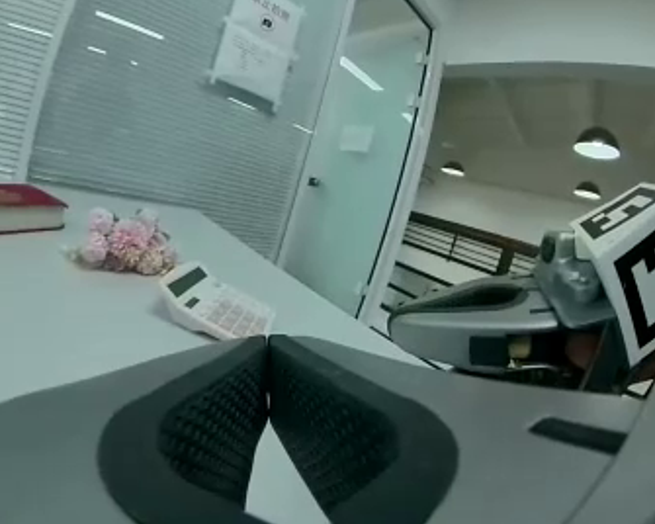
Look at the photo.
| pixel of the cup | No cup visible. |
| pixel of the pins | Not found. |
